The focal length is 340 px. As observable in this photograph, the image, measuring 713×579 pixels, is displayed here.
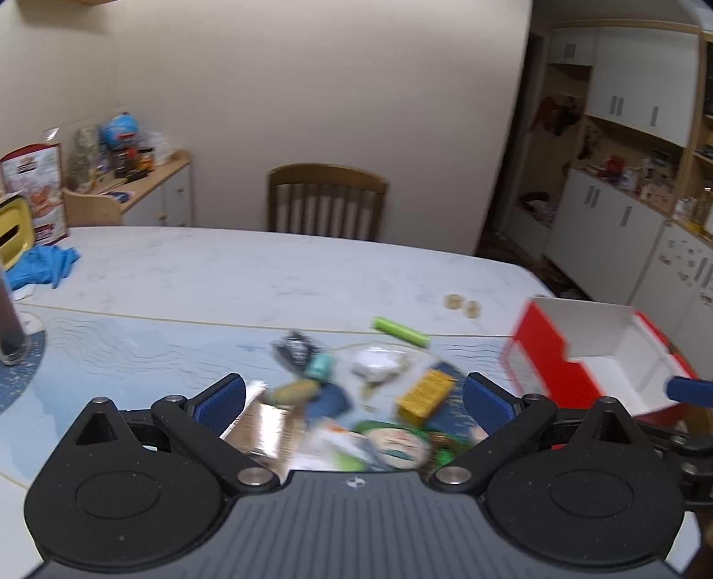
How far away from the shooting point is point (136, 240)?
1.953ft

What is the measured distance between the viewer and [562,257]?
2342 mm

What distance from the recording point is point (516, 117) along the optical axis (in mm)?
2703

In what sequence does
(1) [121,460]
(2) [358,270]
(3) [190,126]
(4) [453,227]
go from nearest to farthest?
(1) [121,460] < (2) [358,270] < (3) [190,126] < (4) [453,227]

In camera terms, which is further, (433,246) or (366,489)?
(433,246)

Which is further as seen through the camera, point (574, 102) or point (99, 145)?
point (574, 102)

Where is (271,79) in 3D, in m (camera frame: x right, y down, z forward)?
(-0.308, -0.771, 1.041)

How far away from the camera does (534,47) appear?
226.3 centimetres

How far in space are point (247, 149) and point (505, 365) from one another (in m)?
1.155

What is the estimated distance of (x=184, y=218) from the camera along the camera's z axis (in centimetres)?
115.3

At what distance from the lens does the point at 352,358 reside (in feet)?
1.380

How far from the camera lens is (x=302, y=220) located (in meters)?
1.298

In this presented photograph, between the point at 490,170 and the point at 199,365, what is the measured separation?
55.18 inches

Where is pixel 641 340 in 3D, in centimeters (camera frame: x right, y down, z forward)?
(49.8, 8.6, 42.9)

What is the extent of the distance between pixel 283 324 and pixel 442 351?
223 mm

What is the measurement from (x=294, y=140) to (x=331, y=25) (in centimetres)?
47.8

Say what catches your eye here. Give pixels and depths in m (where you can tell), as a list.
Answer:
- carton [426, 392]: 0.350 m
- shoebox [584, 361]

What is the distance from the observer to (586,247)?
2.072 m
